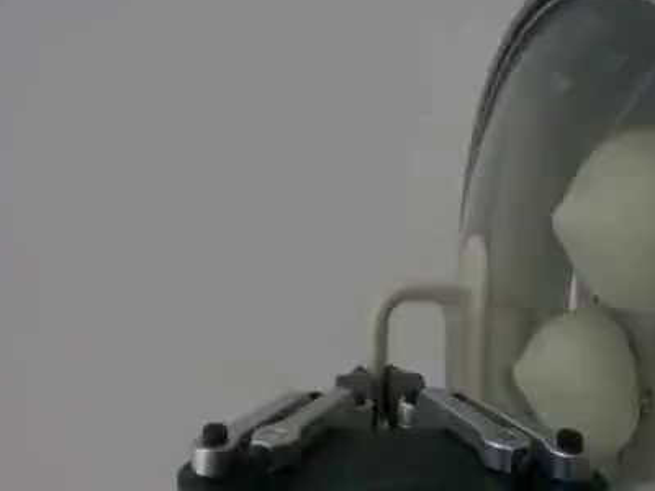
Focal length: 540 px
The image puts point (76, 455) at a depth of 0.55 meters.
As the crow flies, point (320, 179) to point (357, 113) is 0.07 meters.
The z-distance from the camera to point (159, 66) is 0.53 meters.
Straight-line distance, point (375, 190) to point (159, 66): 0.24 meters.
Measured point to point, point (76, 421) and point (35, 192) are 0.23 meters apart.
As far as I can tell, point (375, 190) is 0.54 meters from the camera.
